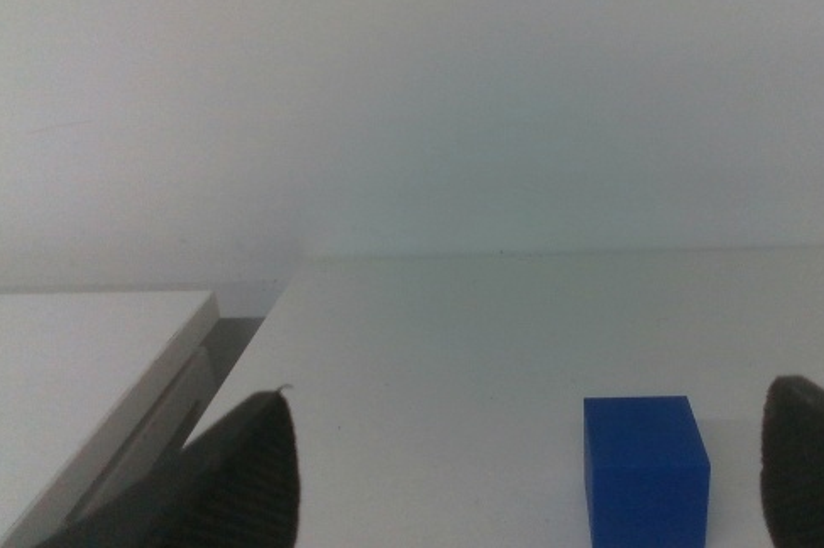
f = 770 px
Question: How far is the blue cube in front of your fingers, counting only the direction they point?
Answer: 17 cm

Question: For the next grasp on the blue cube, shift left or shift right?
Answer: right

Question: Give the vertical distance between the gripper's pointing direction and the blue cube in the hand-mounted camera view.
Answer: 13 cm down

